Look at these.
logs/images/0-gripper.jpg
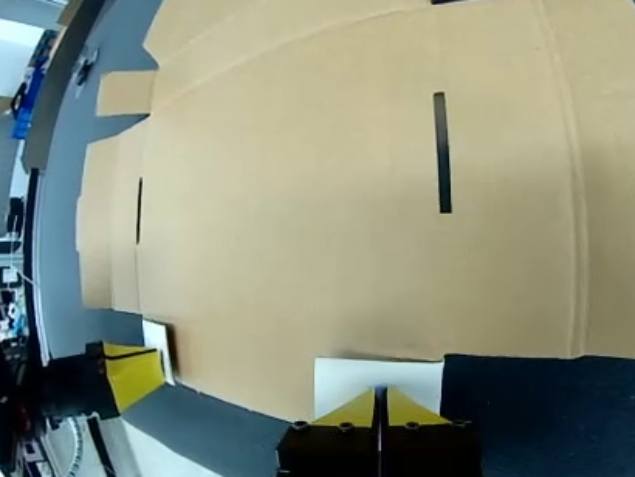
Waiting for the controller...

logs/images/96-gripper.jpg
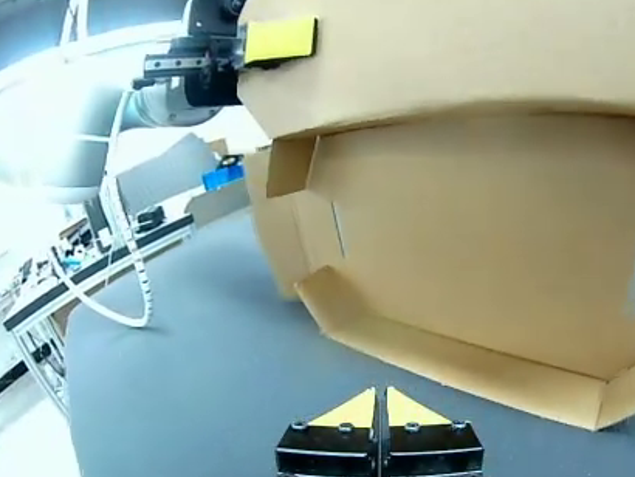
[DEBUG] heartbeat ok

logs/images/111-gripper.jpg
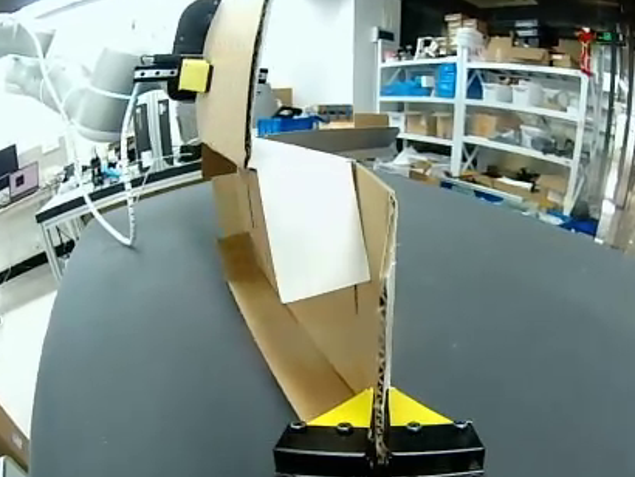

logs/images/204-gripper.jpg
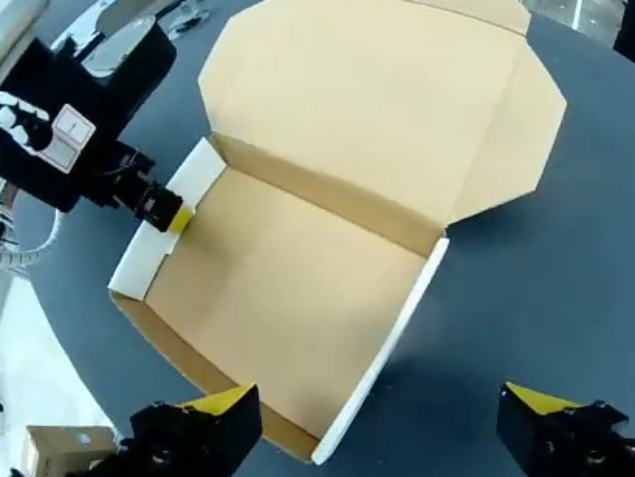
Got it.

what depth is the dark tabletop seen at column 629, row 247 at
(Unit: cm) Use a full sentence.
The dark tabletop seen at column 629, row 247 has a depth from the camera of 16.7 cm.

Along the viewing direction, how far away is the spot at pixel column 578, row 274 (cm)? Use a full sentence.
The spot at pixel column 578, row 274 appears at a camera distance of 17.2 cm.

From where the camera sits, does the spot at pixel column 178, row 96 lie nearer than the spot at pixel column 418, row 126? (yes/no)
No

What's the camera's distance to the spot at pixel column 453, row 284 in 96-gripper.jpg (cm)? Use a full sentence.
The spot at pixel column 453, row 284 in 96-gripper.jpg appears at a camera distance of 17.6 cm.

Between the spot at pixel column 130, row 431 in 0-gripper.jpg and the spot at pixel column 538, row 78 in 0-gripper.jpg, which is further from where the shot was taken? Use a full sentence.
Measured from the camera, the farther of the spot at pixel column 538, row 78 in 0-gripper.jpg and the spot at pixel column 130, row 431 in 0-gripper.jpg is the spot at pixel column 130, row 431 in 0-gripper.jpg.

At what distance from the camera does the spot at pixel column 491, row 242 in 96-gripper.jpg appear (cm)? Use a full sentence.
The spot at pixel column 491, row 242 in 96-gripper.jpg is at a depth of 14.6 cm.

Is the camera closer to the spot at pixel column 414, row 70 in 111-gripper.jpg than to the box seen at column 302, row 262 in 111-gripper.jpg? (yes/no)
No

